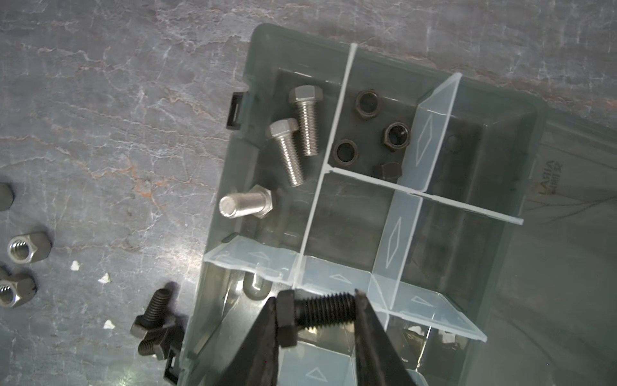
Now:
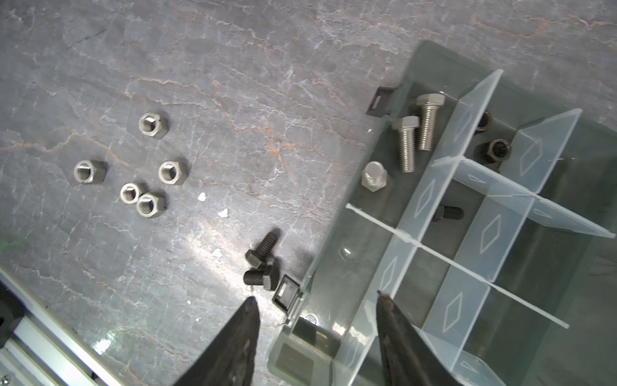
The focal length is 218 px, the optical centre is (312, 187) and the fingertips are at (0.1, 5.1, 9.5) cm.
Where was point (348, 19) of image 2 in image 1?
[195, 12]
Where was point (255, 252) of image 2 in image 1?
[142, 320]
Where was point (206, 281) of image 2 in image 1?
[105, 358]
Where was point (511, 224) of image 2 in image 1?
[406, 232]
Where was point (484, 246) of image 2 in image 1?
[389, 260]
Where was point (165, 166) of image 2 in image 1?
[12, 245]
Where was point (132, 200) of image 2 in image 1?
out of view
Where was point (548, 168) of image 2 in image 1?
[434, 154]
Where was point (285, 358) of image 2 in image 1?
out of view
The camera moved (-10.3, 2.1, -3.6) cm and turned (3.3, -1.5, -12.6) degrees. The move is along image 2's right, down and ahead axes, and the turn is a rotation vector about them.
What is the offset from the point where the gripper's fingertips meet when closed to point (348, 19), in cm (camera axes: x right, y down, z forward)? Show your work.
Match in image 1: (195, 12)
Lens distortion: small
Corrected for the turn = (195, 12) rotated by (-3.3, 1.5, 12.6) degrees = (244, 14)
Shift in x = 244 - 348 = -104 px
Pixels from centre = 244 - 312 = -68 px
Depth = (focal length × move right - pixels from centre × move ahead) / shift = (218 × (-10.3) - (-68) × (-3.6)) / (-104) = (-2245.4 - 244.8) / (-104) = -2490.2 / (-104) = 23.9 cm
Right of the camera ≈ 3.9 cm
Down from the camera ≈ -17.2 cm
Offset = (right, down, depth) - fingertips = (3.9, -17.2, 23.9) - (0.1, 5.1, 9.5) = (3.8, -22.3, 14.4) cm
Would the fingertips close on that exact spot? no
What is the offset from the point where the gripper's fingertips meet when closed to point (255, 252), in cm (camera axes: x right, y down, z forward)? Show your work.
Match in image 1: (142, 320)
Lens distortion: small
Corrected for the turn = (142, 320) rotated by (-3.3, 1.5, 12.6) degrees = (119, 294)
Shift in x = 119 - 255 = -136 px
Pixels from centre = 119 - 312 = -193 px
Depth = (focal length × move right - pixels from centre × move ahead) / shift = (218 × (-10.3) - (-193) × (-3.6)) / (-136) = (-2245.4 - 694.8) / (-136) = -2940.2 / (-136) = 21.6 cm
Right of the camera ≈ -5.7 cm
Down from the camera ≈ 6.1 cm
Offset = (right, down, depth) - fingertips = (-5.7, 6.1, 21.6) - (0.1, 5.1, 9.5) = (-5.8, 1.0, 12.1) cm
Would the fingertips close on that exact spot? no
